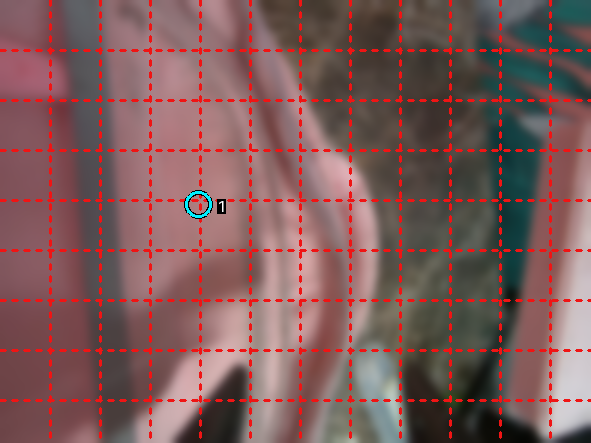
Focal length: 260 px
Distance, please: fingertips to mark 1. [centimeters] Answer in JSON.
{"answer_cm": 7.6}
